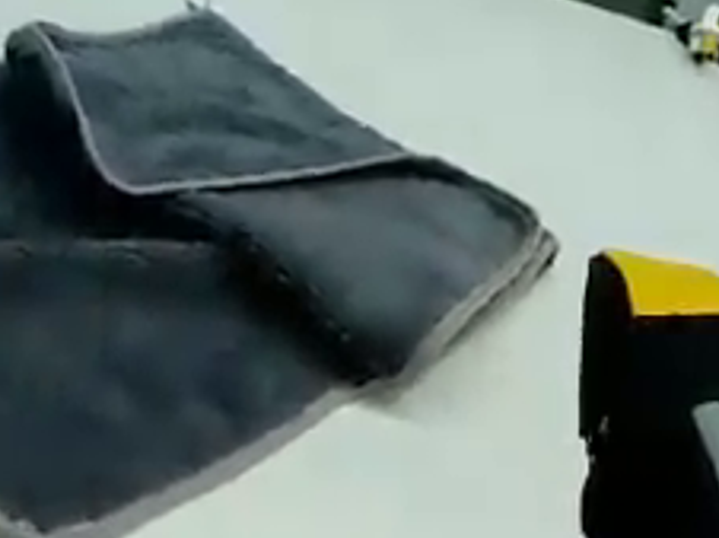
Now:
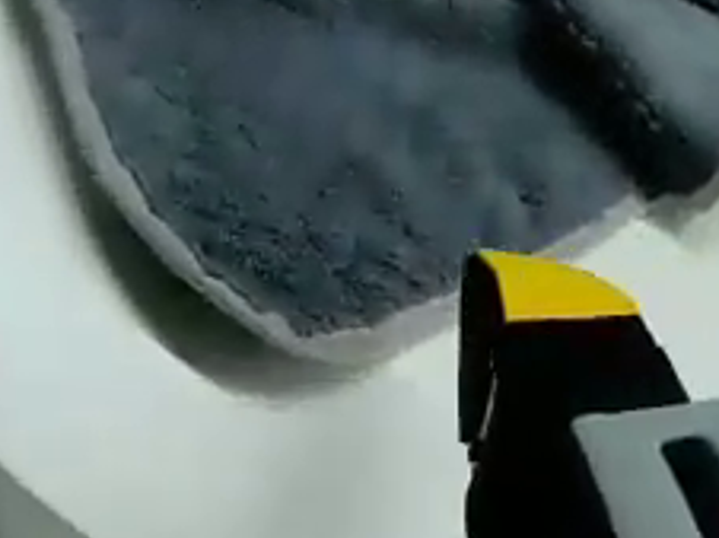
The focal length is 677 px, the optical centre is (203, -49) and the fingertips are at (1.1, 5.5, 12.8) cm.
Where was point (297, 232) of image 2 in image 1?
[40, 463]
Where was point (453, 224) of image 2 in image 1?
[161, 442]
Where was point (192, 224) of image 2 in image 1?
out of view
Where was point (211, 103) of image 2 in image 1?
out of view
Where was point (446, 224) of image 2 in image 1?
[155, 443]
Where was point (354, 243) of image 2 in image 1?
[83, 465]
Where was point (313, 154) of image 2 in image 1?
[50, 407]
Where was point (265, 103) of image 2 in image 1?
[13, 374]
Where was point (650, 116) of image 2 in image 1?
[340, 329]
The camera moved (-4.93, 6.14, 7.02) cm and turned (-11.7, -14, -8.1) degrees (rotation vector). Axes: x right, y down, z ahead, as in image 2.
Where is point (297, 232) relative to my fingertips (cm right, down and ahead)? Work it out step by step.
In image 1: (40, 463)
Lens distortion: too large to triangulate
Estimated depth ≈ 14.2 cm
Right of the camera ≈ 2.1 cm
Down from the camera ≈ 6.3 cm
Offset = (right, down, depth) − fingertips = (2.1, 6.3, 14.2) − (1.1, 5.5, 12.8) = (1.0, 0.8, 1.4) cm
Between the fingers? maybe
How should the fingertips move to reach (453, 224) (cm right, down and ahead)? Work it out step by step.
In image 1: (161, 442)
Lens distortion: too large to triangulate
Estimated depth ≈ 15.4 cm
Right of the camera ≈ 6.4 cm
Down from the camera ≈ 6.9 cm
Offset = (right, down, depth) − fingertips = (6.4, 6.9, 15.4) − (1.1, 5.5, 12.8) = (5.3, 1.4, 2.6) cm
Between the fingers? no
